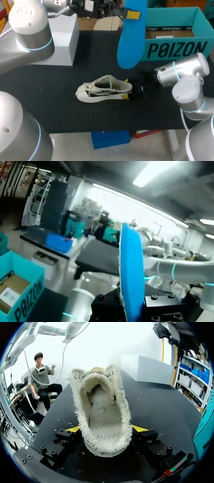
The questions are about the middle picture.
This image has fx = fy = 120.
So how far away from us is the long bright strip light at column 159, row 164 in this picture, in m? It's roughly 1.61 m from the lens.
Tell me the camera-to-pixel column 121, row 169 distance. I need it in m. Estimated at 3.73 m.
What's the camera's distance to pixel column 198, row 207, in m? Maybe 3.37 m.
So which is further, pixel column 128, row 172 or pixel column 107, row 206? Pixel column 107, row 206 is further away.
